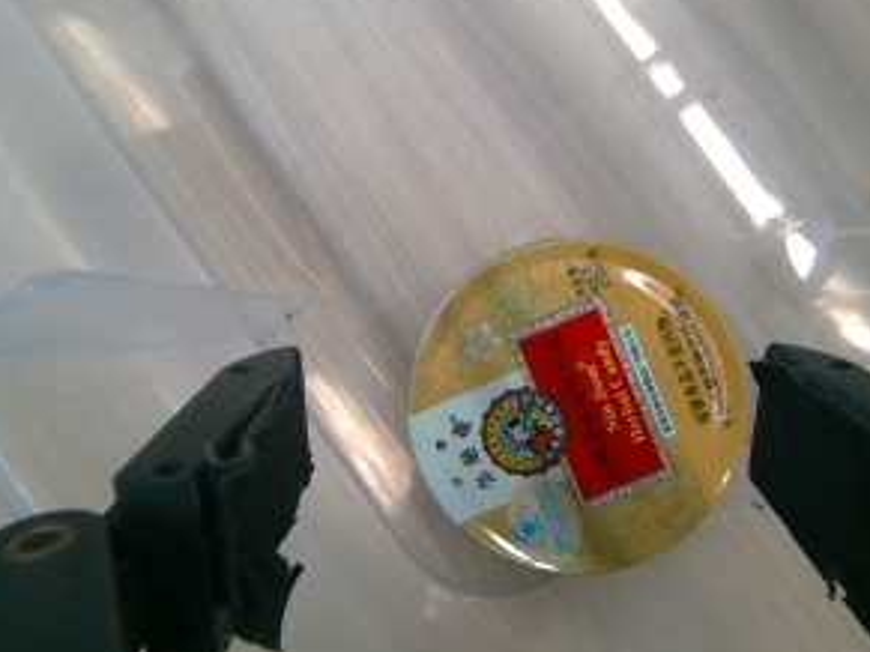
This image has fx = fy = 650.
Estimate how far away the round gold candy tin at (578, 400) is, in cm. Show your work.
True size ≈ 6.8 cm
Edges: (578, 240), (578, 572)
Size in the image = 572 - 240 = 332 px
Depth = focal length * true size / size in the image = 650 * 6.8 / 332 = 13.3 cm
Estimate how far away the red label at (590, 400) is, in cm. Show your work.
True size ≈ 3.5 cm
Edges: (559, 325), (626, 485)
Size in the image = sqrt((626 - 559)^2 + (485 - 325)^2) = 173 px
Depth = focal length * true size / size in the image = 650 * 3.5 / 173 = 13.2 cm
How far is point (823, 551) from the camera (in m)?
0.080
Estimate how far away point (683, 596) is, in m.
0.159
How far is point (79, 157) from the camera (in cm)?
16.4
